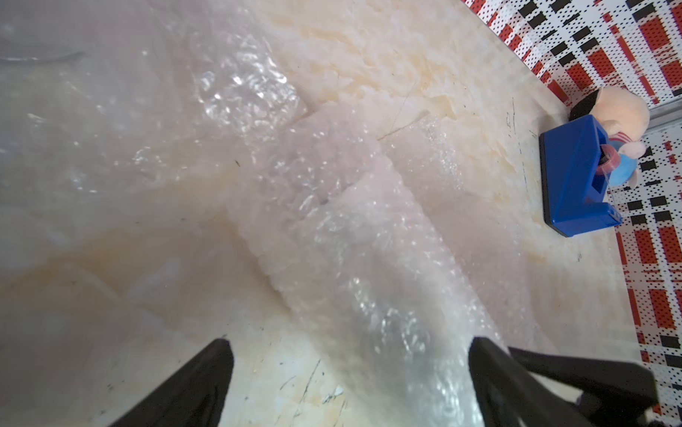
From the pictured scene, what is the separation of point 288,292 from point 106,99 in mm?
132

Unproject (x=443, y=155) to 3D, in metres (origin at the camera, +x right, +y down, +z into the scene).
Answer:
(0.105, -0.055, 0.253)

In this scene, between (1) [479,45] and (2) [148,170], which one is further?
(1) [479,45]

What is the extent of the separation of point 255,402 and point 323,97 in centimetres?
19.0

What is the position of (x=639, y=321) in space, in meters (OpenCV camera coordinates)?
(0.603, 0.204, 0.489)

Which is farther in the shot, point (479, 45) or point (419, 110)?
point (479, 45)

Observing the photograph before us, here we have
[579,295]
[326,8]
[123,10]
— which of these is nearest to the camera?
[123,10]

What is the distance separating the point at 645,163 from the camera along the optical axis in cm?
53.7

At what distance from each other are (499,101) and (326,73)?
0.28 metres

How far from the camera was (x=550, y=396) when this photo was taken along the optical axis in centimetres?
6.5

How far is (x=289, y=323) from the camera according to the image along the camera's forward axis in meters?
0.15

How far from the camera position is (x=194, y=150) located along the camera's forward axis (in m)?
0.14

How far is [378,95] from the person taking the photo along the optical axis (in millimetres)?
226

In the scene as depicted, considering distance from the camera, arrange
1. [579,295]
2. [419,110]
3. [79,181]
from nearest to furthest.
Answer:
[79,181], [419,110], [579,295]

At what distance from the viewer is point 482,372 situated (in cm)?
8.6

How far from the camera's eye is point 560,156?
1.169 feet

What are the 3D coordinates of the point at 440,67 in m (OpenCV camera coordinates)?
(0.116, -0.160, 0.288)

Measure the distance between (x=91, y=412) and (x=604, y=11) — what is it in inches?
28.41

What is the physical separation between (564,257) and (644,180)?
413mm

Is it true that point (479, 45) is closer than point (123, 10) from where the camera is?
No

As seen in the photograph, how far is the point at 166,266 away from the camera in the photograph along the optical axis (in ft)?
0.42

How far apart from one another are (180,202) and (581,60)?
0.70 metres

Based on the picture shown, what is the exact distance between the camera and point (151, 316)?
0.401 ft
